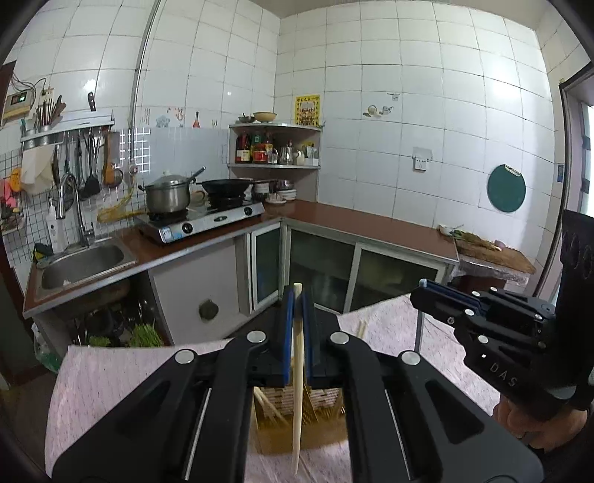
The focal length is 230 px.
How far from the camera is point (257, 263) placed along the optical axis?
1.429 metres

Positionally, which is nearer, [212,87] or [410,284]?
[410,284]

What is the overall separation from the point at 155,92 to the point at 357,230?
154.2cm

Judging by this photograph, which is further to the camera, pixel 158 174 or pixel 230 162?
pixel 230 162

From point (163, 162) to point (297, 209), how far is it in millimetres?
1017

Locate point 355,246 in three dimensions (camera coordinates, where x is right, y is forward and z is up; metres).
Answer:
(0.331, 1.265, -0.049)

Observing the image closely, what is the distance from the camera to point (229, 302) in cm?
136.8

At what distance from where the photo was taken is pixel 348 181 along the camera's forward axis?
1.787m

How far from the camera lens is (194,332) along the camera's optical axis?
3.697 feet

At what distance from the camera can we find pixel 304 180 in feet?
6.574

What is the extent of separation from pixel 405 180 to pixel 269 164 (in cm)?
102.9

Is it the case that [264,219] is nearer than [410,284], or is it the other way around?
[410,284]

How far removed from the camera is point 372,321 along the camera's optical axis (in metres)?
0.575

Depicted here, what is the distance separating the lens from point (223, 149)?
1.656 metres

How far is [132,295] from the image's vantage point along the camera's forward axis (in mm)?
1031

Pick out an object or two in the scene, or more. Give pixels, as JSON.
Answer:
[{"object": "single pale wooden chopstick", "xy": [297, 390]}, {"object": "gold perforated utensil holder", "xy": [286, 409]}]

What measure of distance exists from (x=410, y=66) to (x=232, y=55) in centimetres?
140.7

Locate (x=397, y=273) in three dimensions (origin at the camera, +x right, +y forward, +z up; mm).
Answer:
(570, 1197, -202)
